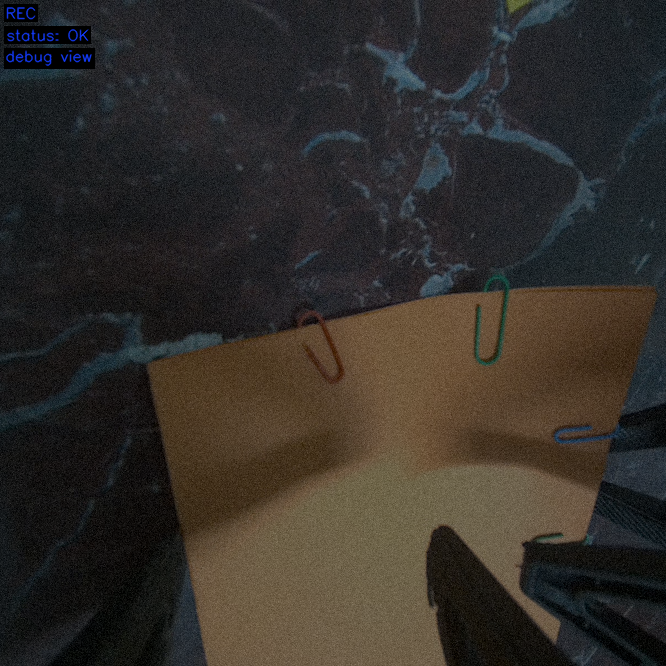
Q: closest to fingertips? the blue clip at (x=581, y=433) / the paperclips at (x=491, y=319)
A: the paperclips
